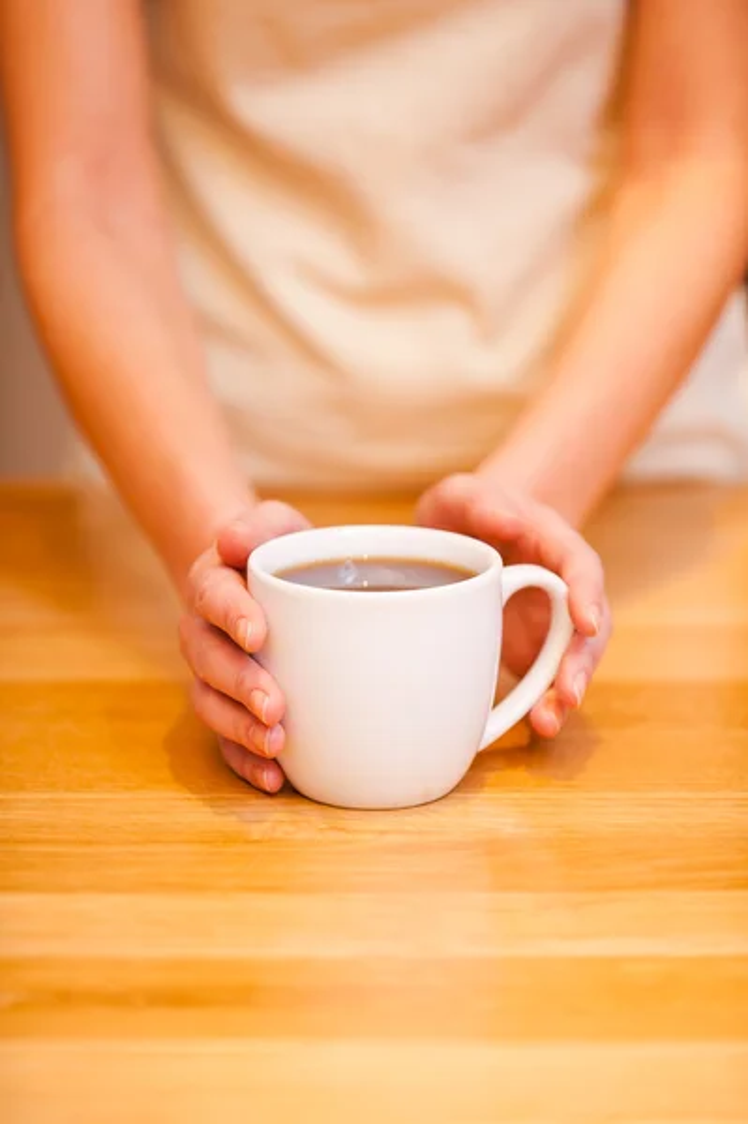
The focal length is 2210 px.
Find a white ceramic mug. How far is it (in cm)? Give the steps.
Pixel: (392, 662)
Edge pixels: (287, 718), (561, 583)
Size in the image = sqrt((561 - 287)^2 + (718 - 583)^2) = 305 px
True size: about 10.8 cm
Depth = focal length * true size / size in the image = 2210 * 10.8 / 305 = 78.3 cm
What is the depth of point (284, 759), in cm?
80.7
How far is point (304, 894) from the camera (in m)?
0.74
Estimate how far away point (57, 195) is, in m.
1.03
